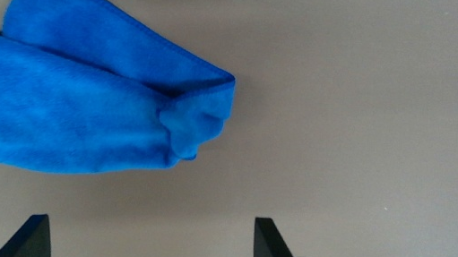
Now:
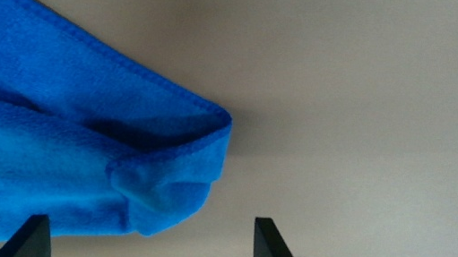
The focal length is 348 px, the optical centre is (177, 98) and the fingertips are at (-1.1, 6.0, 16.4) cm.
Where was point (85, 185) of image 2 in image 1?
[142, 126]
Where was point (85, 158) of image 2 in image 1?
[143, 104]
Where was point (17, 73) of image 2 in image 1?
[104, 50]
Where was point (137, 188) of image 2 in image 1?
[176, 117]
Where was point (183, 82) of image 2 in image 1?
[203, 56]
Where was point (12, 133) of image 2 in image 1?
[101, 86]
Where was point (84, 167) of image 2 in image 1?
[142, 111]
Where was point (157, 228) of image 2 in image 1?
[189, 145]
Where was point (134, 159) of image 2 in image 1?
[174, 99]
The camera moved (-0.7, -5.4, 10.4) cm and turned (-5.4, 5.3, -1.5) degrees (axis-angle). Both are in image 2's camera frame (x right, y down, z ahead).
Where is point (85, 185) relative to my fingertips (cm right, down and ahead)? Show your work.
Match in image 1: (142, 126)
Lens distortion: small
Without the rotation = (142, 126) rotated by (5.4, -5.3, 1.5) degrees = (109, 92)
Parallax in y = 92 - 185 = -93 px
Pixels from centre = 92 - 98 = -6 px
Depth = (focal length × move down - pixels from centre × move ahead) / parallax = (348 × (-5.4) - (-6) × 10.4) / (-93) = (-1879.2 - (-62.4)) / (-93) = -1816.8 / (-93) = 19.5 cm
Right of the camera = (x - centre x) × depth / focal length = (85 - 177) × 19.5 / 348 = -5.2 cm
Down from the camera = (y - centre y) × depth / focal length = (185 - 98) × 19.5 / 348 = 4.9 cm
From the fingertips = (right, down, depth) - fingertips = (-5.2, 4.9, 19.5) - (-1.1, 6.0, 16.4) = (-4.1, -1.1, 3.1) cm
Would closing now pinch that exact spot? no
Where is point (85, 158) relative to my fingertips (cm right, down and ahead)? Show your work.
Match in image 1: (143, 104)
Lens distortion: small
Without the rotation = (143, 104) rotated by (5.4, -5.3, 1.5) degrees = (110, 70)
Parallax in y = 70 - 158 = -88 px
Pixels from centre = 70 - 98 = -28 px
Depth = (focal length × move down - pixels from centre × move ahead) / parallax = (348 × (-5.4) - (-28) × 10.4) / (-88) = (-1879.2 - (-291.2)) / (-88) = -1588 / (-88) = 18.0 cm
Right of the camera = (x - centre x) × depth / focal length = (85 - 177) × 18.0 / 348 = -4.8 cm
Down from the camera = (y - centre y) × depth / focal length = (158 - 98) × 18.0 / 348 = 3.1 cm
From the fingertips = (right, down, depth) - fingertips = (-4.8, 3.1, 18.0) - (-1.1, 6.0, 16.4) = (-3.7, -2.9, 1.6) cm
Would closing now pinch that exact spot? no
